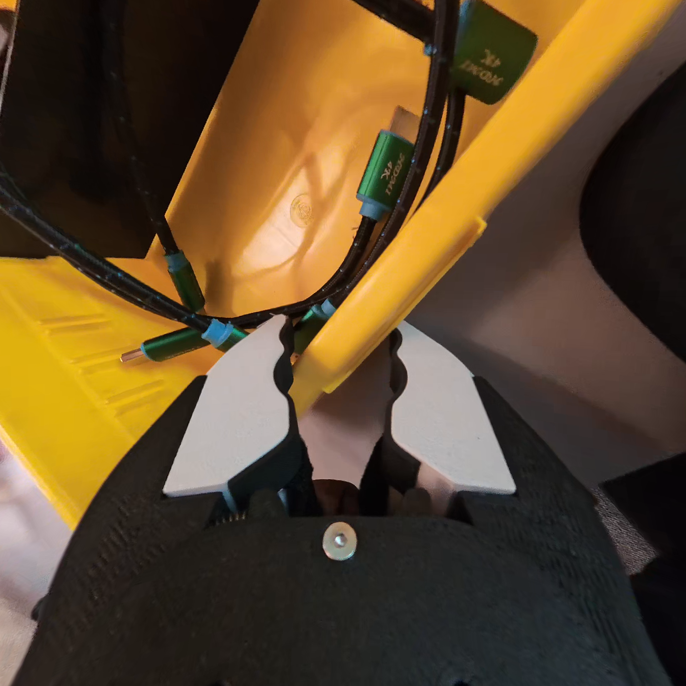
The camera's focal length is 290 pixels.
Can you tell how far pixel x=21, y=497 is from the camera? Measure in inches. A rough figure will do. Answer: 14 in
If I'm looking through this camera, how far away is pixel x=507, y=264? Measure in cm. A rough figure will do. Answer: 13 cm
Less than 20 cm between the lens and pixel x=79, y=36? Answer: yes
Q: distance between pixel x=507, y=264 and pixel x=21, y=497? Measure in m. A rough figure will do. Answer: 0.57 m
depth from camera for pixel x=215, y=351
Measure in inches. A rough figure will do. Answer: 7 in
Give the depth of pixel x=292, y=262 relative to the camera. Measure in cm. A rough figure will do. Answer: 16 cm
